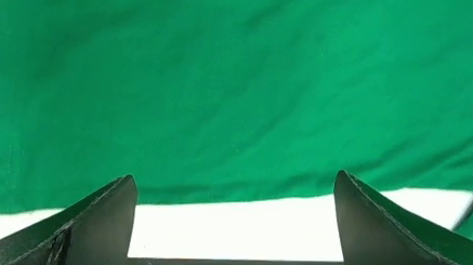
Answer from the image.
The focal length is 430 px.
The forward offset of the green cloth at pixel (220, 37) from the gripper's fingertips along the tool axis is 9.2 cm.
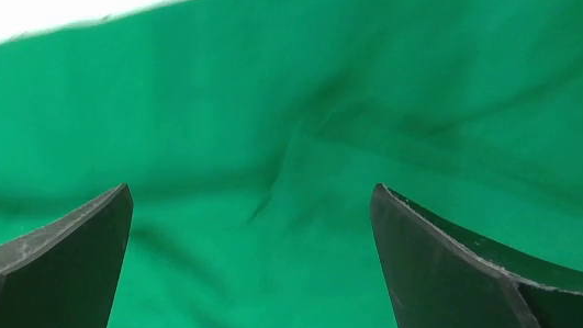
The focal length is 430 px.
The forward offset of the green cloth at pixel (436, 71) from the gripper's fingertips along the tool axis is 6.1 cm.
